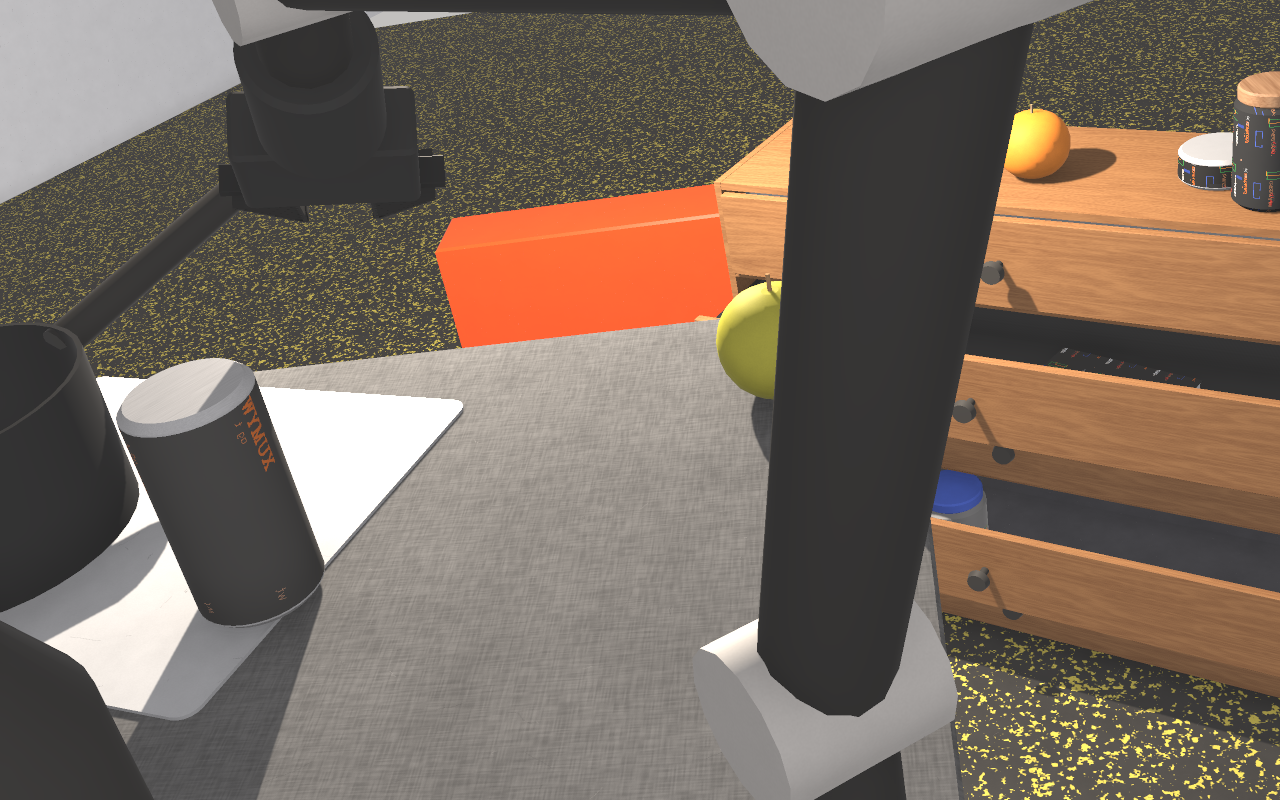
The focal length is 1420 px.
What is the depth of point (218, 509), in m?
0.67
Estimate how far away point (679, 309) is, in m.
2.27
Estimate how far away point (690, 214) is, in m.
2.19
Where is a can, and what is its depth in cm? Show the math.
Pixel: (222, 491)
Edge pixels: (171, 367), (279, 618)
Size in pixels = √((279 - 171)² + (618 - 367)²) = 273 px
Actual size ≈ 13.4 cm
Distance from the camera = focal length · actual size / size in pixels = 1420 · 13.4 / 273 = 69.7 cm
